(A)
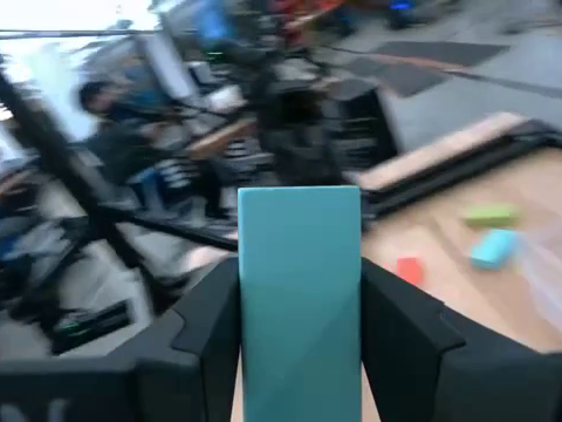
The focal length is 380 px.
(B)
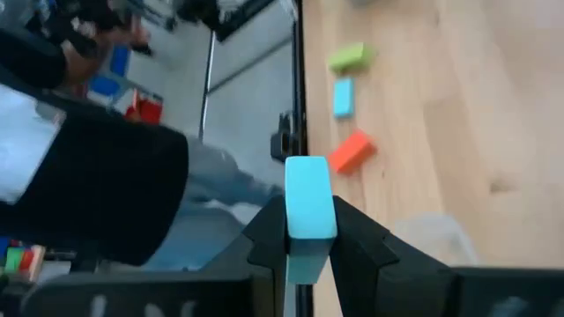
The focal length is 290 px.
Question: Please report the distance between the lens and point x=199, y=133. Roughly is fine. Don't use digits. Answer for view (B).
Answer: Eight feet

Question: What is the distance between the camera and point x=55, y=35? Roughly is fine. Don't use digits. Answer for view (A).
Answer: Thirteen feet

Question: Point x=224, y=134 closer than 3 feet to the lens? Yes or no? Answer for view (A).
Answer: No

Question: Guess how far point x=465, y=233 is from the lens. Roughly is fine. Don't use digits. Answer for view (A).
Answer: Two feet

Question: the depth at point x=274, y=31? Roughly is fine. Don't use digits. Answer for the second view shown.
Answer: Seven feet

